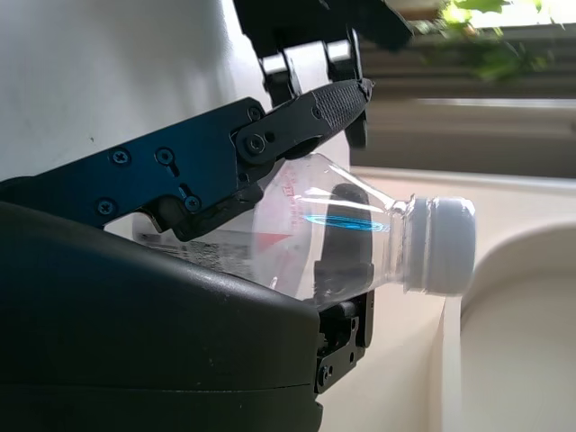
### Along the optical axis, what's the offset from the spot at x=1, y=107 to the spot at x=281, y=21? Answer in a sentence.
I'd say 10.8 cm.

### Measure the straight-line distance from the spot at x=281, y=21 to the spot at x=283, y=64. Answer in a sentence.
The distance is about 4.1 cm.

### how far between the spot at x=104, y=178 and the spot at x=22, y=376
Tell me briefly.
3.9 cm

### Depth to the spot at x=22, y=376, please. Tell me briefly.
Close to 4.5 cm.

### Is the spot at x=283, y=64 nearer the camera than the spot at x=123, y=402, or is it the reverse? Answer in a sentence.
It's the spot at x=123, y=402.

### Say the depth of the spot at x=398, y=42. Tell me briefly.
20.4 cm or so.

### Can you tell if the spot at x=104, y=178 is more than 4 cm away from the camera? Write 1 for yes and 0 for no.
1

